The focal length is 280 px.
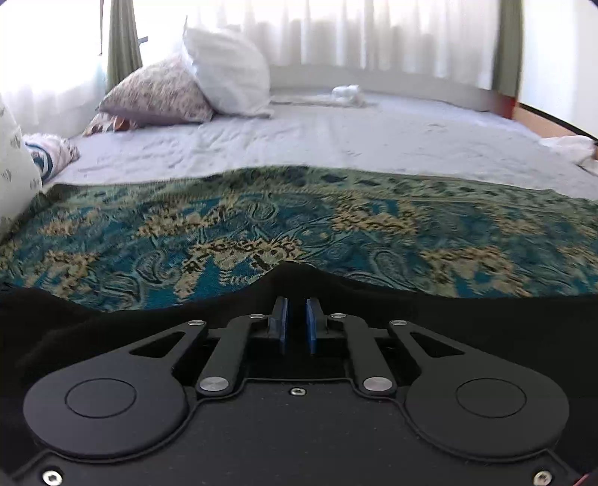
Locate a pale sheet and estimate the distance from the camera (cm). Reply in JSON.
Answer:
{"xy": [336, 138], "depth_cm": 60.5}

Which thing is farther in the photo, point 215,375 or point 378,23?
point 378,23

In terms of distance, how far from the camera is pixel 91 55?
967mm

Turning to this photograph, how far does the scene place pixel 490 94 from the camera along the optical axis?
125.1 cm

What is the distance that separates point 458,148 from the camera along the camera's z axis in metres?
0.595

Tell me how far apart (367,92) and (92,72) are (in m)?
1.511

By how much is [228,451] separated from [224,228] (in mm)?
279

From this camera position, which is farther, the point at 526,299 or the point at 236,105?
the point at 236,105

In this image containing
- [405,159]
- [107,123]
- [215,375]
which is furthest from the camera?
[107,123]

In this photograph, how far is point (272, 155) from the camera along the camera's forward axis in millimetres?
507

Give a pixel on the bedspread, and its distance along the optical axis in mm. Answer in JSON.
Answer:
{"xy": [261, 224], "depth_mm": 311}

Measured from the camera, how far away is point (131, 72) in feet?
3.663

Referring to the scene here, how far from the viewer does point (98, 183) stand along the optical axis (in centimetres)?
45.0

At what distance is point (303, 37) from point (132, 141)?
1.038 meters

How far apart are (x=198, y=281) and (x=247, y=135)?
0.476 meters

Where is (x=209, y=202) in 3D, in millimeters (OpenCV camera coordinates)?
(-116, -43, 352)

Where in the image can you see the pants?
[291, 276]

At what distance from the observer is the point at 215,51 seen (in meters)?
0.689

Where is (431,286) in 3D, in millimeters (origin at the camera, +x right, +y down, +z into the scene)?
(121, 46, 229)

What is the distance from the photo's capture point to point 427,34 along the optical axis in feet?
3.682
